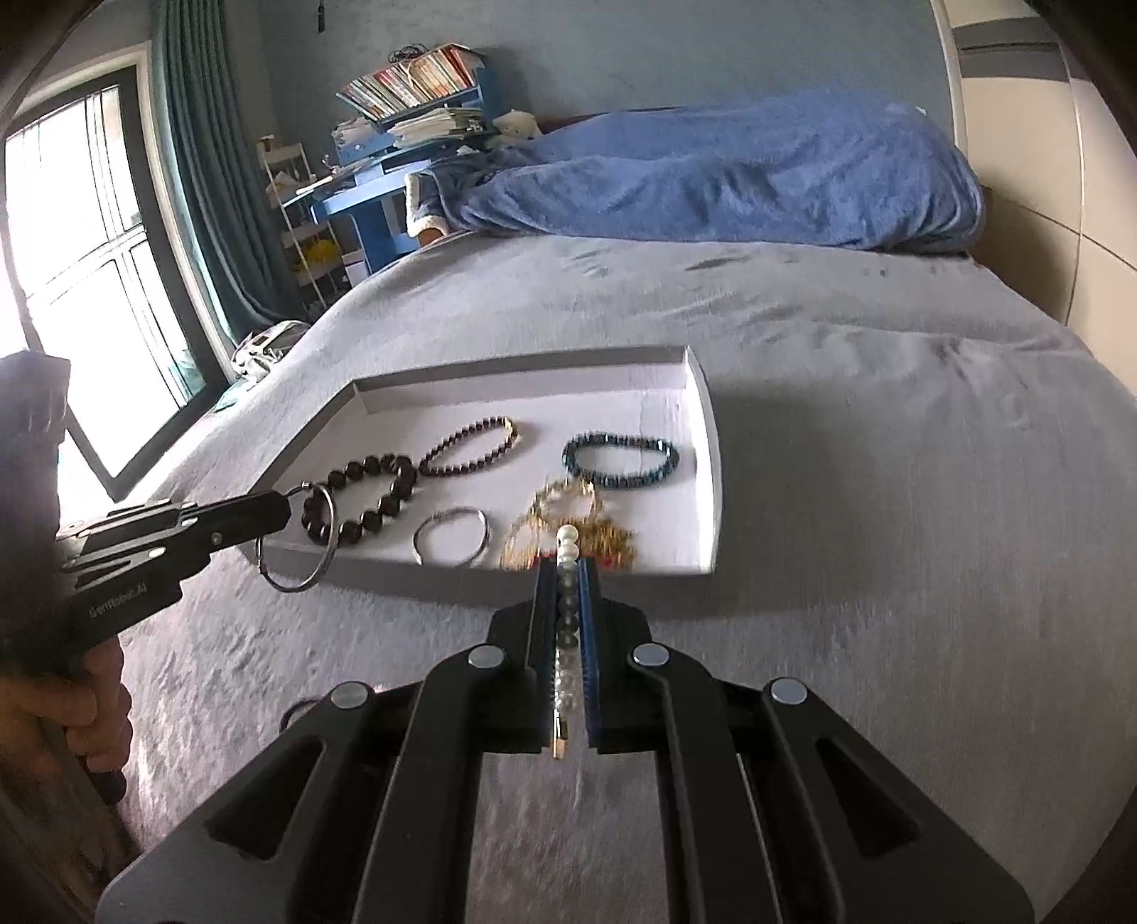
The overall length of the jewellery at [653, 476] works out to 0.069 m.
